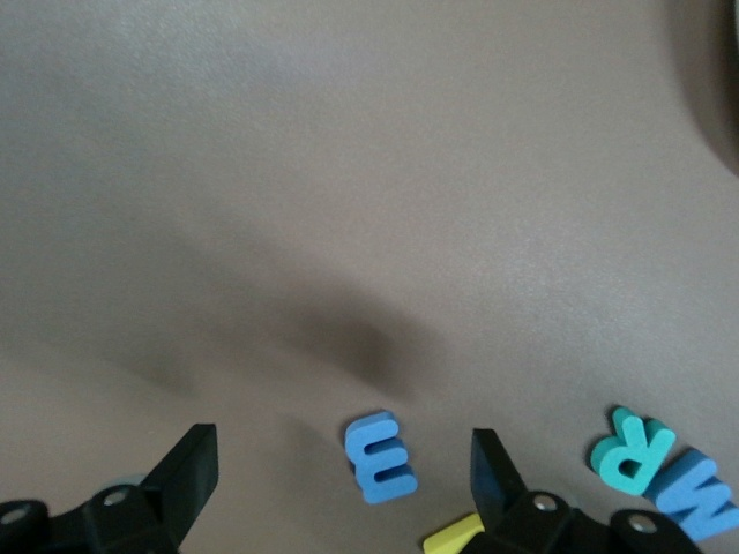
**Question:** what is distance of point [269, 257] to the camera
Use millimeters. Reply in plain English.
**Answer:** From where the picture was taken, point [269, 257] is about 177 mm away.

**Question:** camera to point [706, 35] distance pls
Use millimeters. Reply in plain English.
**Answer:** Looking through the camera, point [706, 35] is about 165 mm away.

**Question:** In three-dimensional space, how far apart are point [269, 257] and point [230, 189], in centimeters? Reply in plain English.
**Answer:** Straight-line distance, point [269, 257] to point [230, 189]: 3.0 cm.

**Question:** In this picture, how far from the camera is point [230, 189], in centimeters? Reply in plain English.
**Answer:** The camera sees point [230, 189] at a depth of 17.1 cm.

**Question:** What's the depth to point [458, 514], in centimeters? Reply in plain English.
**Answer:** Looking through the camera, point [458, 514] is about 20.3 cm away.

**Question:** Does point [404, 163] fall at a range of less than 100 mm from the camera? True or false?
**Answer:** false

